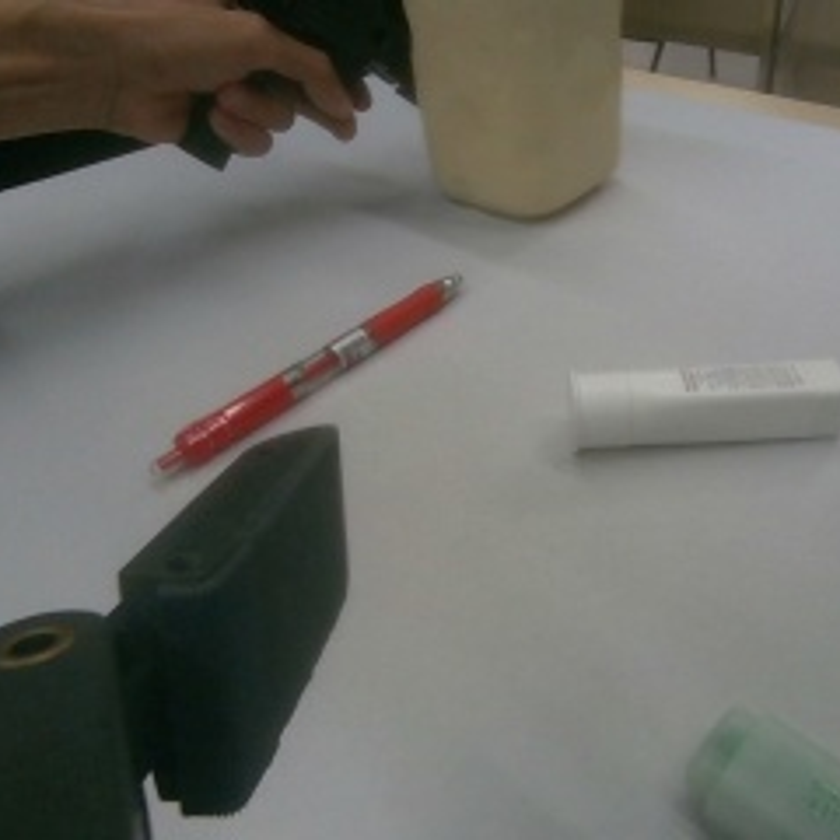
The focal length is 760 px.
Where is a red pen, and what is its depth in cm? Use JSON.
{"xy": [239, 418], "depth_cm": 26.7}
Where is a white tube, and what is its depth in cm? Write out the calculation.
Position in the image: (712, 404)
Endpoints: (710, 365), (713, 439)
Size in the image = sqrt((713 - 710)^2 + (439 - 365)^2) = 74 px
Physical size: about 2.4 cm
Depth = focal length * physical size / size in the image = 760 * 2.4 / 74 = 24.6 cm
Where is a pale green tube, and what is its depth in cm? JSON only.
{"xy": [775, 792], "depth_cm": 15.0}
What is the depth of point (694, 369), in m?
0.25
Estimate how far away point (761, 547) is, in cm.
21.7
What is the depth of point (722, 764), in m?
0.15
